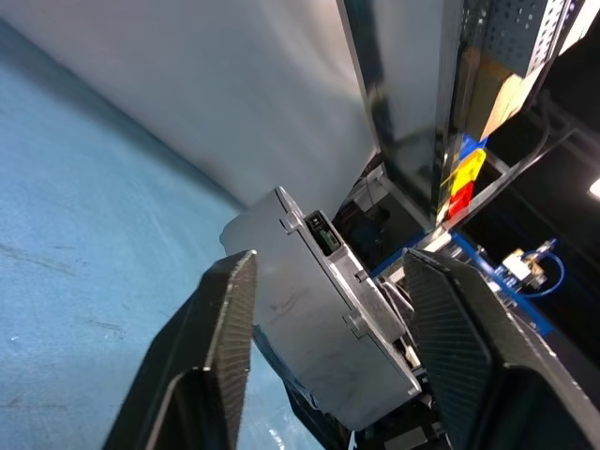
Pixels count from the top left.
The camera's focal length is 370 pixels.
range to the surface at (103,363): 20.9 centimetres
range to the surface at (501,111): 57.5 centimetres
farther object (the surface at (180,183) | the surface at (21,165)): The surface at (180,183)
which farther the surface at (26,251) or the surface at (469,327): The surface at (26,251)
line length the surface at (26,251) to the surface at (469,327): 24.4 centimetres
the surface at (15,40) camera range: 43.9 centimetres
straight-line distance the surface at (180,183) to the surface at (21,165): 31.8 centimetres
